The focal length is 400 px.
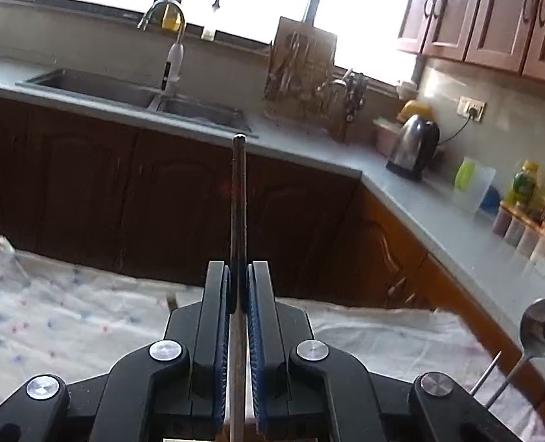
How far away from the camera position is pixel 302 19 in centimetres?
170.1

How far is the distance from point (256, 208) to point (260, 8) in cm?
100.7

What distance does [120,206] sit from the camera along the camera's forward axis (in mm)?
1187

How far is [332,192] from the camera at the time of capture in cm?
128.9

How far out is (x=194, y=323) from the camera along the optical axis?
0.095 m

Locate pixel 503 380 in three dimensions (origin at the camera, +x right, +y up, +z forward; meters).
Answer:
(0.363, -0.259, 0.514)

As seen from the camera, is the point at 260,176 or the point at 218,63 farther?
the point at 218,63

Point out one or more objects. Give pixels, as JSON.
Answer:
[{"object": "thin metal utensil", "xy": [239, 195]}]

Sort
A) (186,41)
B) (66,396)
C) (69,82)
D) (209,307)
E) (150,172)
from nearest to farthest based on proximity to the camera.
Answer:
1. (66,396)
2. (209,307)
3. (150,172)
4. (69,82)
5. (186,41)

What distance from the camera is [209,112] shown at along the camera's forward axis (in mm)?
1403

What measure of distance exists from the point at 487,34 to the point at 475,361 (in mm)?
1073

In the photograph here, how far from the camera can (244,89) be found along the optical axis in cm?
166.0

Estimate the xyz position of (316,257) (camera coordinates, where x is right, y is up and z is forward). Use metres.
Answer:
(0.156, -0.129, 1.400)

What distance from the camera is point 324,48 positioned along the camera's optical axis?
1506mm

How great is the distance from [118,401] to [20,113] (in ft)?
3.971

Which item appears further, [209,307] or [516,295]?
[516,295]

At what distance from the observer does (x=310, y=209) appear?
1.308 m

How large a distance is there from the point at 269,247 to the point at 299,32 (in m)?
0.879
